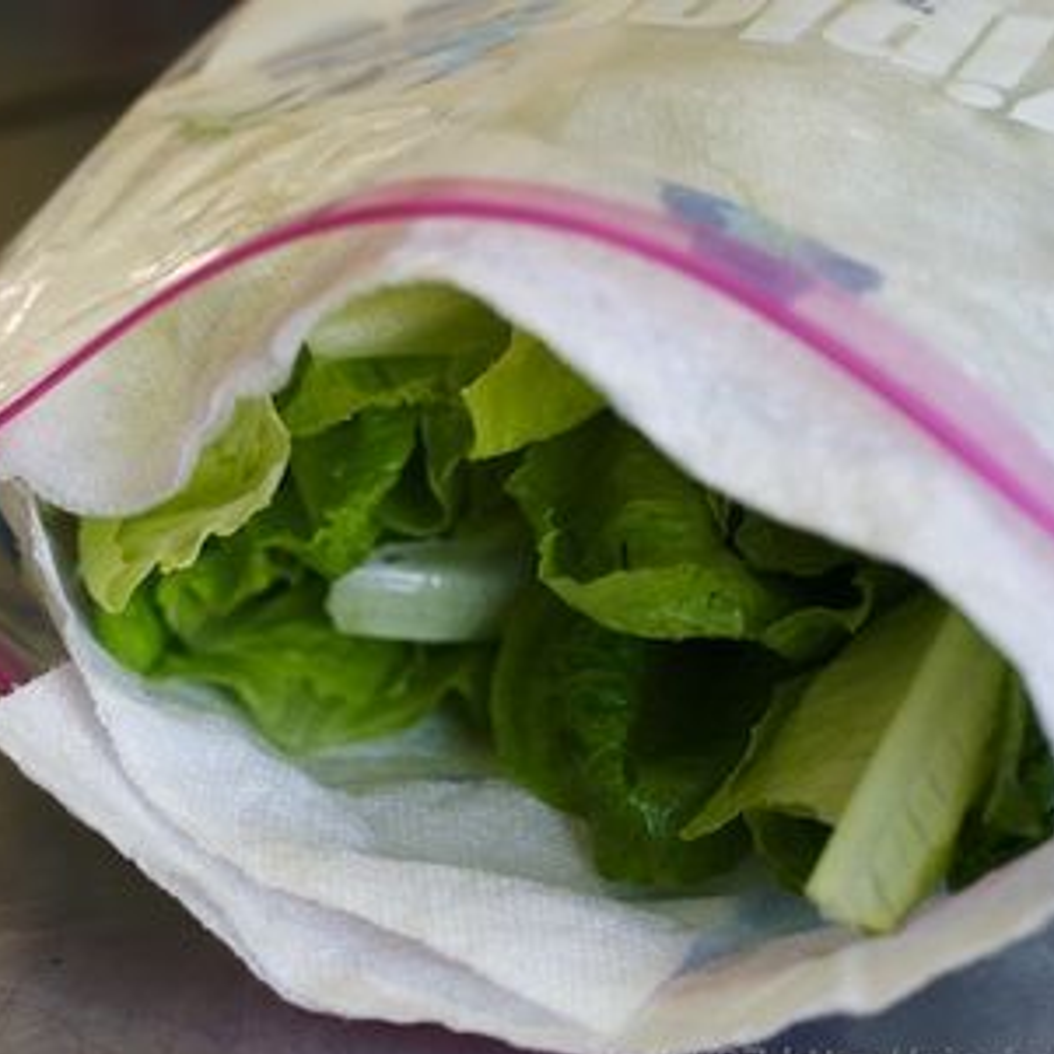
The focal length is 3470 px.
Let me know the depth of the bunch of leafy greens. Roughly 54.5 centimeters.
